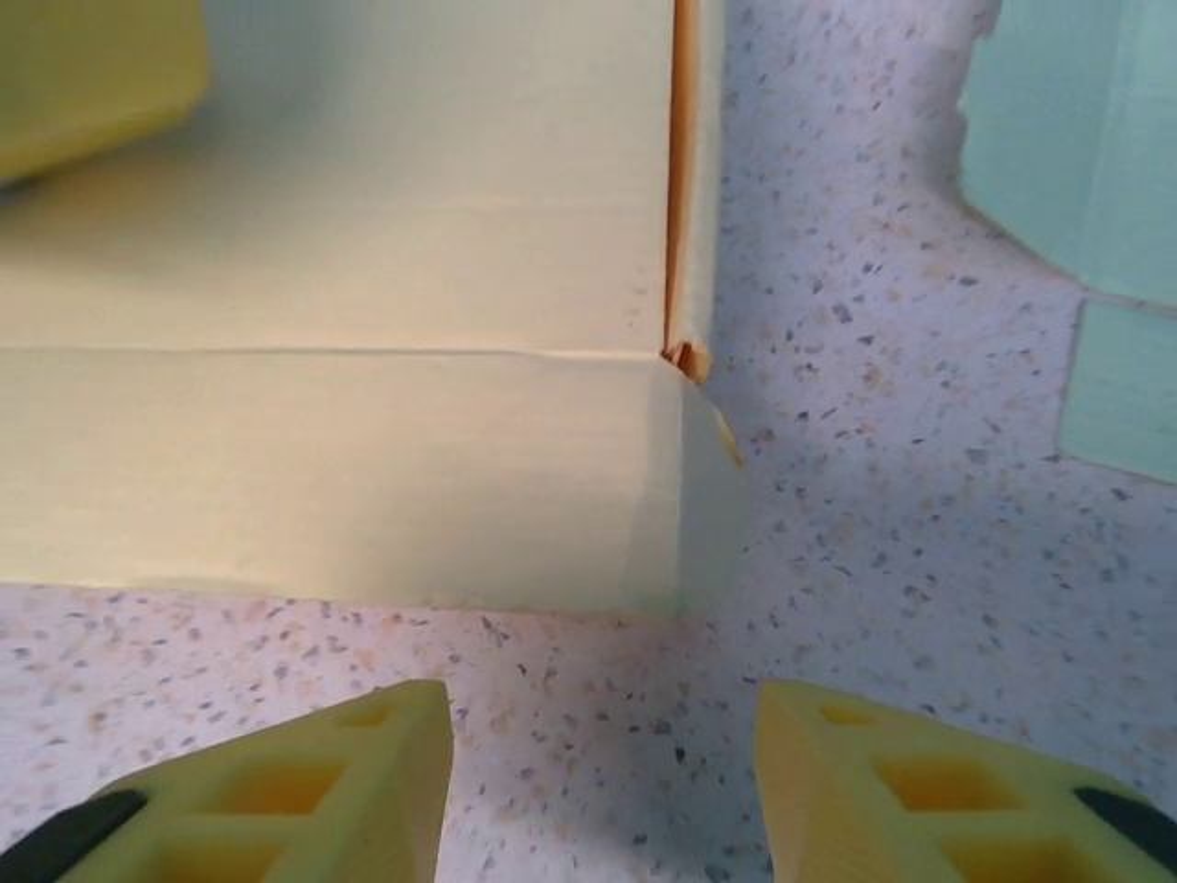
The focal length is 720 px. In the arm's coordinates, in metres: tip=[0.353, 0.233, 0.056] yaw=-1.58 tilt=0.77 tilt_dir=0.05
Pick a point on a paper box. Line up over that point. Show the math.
Paper box: pixel (357, 339)
Where the gripper would land: (614, 704)
Gap right in the image ~ -0.039 m
Gap up in the image ~ 0.056 m
Image right, in the arm's axes = (cos(yaw), sin(yaw)) = (cos(-1.58), sin(-1.58)) = (-0.009, -1.000)
Image up, in the arm's axes = (-sin(yaw), cos(yaw)) = (1.000, -0.009)
Move = gap right * image right + gap up * image up = -0.039 * (-0.009, -1.000) + 0.056 * (1.000, -0.009) = (0.056, 0.038) m
Goal = tip + move = (0.353, 0.233) + (0.056, 0.038) = (0.409, 0.271) m
Length of the move = sqrt(0.056**2 + 0.038**2) = 0.068 m
Lined up before moving (within 0.02 m)? 0.068 >= 0.02, so no
